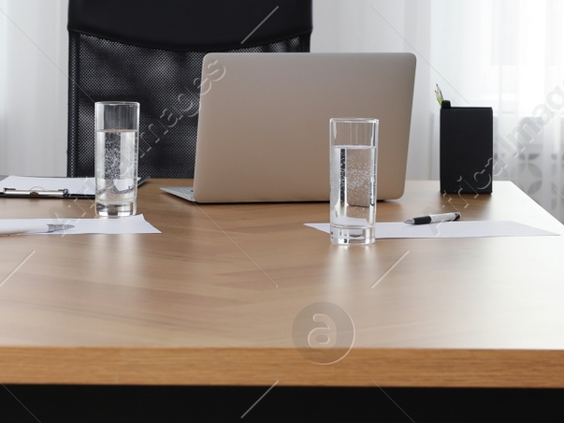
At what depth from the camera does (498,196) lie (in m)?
2.07

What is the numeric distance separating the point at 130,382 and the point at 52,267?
1.19ft

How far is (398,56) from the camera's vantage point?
1.84 m

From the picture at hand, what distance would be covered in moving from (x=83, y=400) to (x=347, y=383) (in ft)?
0.68

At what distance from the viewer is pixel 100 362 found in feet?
3.04

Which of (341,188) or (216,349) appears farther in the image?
(341,188)

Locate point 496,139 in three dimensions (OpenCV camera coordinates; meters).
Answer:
(0.56, -0.19, 3.27)

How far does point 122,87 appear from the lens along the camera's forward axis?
241 centimetres

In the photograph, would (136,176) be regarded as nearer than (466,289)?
No

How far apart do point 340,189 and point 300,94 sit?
1.03ft

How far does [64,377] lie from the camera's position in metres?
0.92

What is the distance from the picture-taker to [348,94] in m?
1.81

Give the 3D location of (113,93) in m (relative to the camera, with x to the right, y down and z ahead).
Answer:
(-0.34, -0.24, 2.41)

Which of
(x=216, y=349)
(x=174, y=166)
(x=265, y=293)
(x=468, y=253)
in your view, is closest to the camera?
(x=216, y=349)

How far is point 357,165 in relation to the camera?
150 cm

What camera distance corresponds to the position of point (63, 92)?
3.14 meters

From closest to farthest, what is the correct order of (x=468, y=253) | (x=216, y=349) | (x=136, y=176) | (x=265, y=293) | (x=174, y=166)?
(x=216, y=349)
(x=265, y=293)
(x=468, y=253)
(x=136, y=176)
(x=174, y=166)

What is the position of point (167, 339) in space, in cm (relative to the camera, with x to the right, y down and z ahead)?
(-9, 10, 96)

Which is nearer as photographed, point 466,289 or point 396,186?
point 466,289

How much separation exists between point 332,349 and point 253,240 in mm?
568

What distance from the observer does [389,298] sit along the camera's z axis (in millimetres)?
1153

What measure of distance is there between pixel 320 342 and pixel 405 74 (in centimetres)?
96

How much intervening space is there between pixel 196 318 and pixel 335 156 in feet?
1.72
